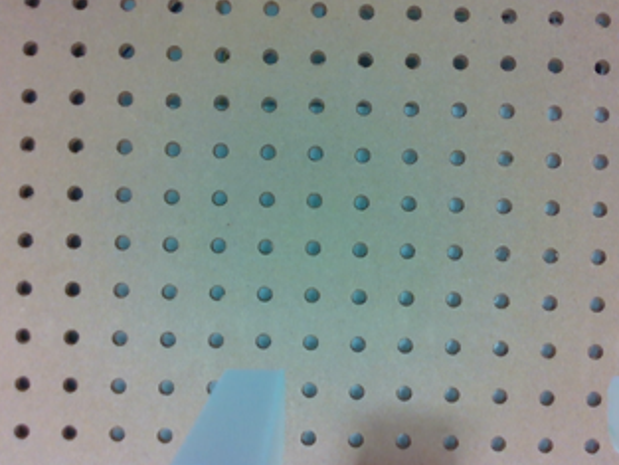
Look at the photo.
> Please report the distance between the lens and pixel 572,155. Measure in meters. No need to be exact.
About 0.32 m from the camera.
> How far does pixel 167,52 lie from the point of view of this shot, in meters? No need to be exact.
That's 0.32 m.
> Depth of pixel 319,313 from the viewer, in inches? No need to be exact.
13 in from the camera.
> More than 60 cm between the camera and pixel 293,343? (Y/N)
N
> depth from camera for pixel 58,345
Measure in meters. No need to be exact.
It's roughly 0.32 m from the lens.
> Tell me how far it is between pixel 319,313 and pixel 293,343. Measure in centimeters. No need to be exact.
Roughly 2 cm.
